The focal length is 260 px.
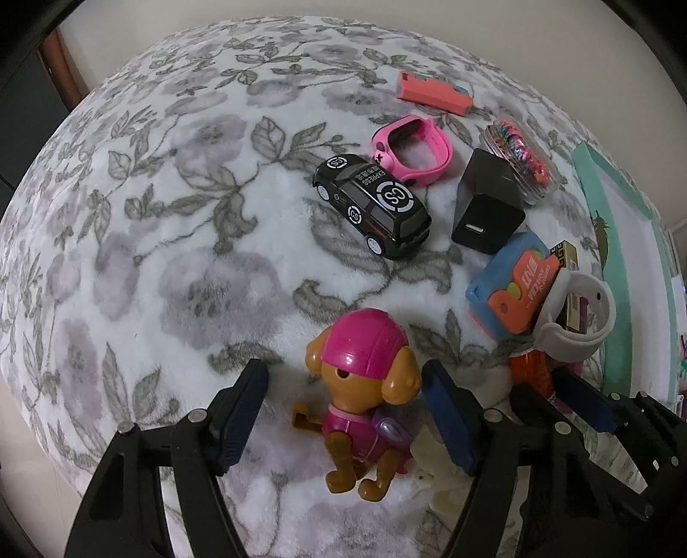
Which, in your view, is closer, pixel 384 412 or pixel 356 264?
pixel 384 412

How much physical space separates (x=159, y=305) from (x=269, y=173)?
10.4cm

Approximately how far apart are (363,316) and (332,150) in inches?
4.79

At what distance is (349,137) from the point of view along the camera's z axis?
16.4 centimetres

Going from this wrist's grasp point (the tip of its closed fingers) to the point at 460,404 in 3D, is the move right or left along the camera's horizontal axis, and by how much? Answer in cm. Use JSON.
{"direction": "right", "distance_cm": 4.1}

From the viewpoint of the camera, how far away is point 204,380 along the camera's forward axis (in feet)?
0.38

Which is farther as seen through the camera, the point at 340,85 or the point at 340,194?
the point at 340,85

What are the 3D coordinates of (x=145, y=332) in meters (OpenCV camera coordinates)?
(-0.111, 0.021, 0.118)

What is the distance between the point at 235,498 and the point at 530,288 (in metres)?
0.20

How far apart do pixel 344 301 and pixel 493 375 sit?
0.309ft

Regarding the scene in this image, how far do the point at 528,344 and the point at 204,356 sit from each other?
186mm

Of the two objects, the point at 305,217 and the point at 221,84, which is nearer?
the point at 305,217

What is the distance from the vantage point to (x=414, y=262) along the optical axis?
0.460 ft

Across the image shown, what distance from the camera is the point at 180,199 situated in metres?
0.14

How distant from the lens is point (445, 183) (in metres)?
0.16

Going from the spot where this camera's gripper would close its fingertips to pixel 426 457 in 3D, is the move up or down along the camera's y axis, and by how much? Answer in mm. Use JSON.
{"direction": "down", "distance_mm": 32}

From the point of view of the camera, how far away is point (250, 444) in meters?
0.11

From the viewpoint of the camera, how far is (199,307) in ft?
0.41

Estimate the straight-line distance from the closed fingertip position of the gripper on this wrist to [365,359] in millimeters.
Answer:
43

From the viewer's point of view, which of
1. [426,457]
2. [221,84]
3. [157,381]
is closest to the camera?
[426,457]

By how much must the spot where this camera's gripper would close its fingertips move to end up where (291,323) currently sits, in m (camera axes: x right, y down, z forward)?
(-0.024, -0.021, -0.004)

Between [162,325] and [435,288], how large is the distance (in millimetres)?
152

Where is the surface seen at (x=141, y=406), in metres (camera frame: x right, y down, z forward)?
(-0.113, 0.062, 0.106)

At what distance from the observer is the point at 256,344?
0.402ft

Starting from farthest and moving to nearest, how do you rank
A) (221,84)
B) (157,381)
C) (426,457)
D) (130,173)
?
1. (221,84)
2. (130,173)
3. (157,381)
4. (426,457)

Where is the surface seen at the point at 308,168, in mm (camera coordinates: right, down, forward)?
(-22, -80, 153)

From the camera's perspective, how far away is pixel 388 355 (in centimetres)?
9.1
